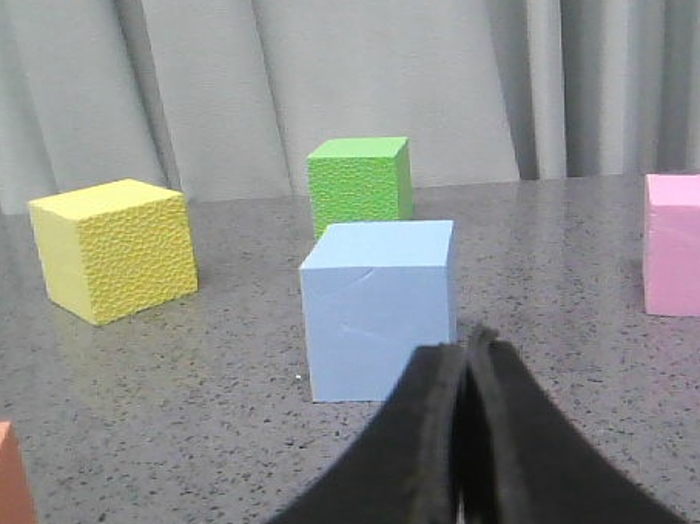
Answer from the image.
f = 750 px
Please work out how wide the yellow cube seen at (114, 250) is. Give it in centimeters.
8.5 cm
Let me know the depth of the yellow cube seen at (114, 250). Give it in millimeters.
403 mm
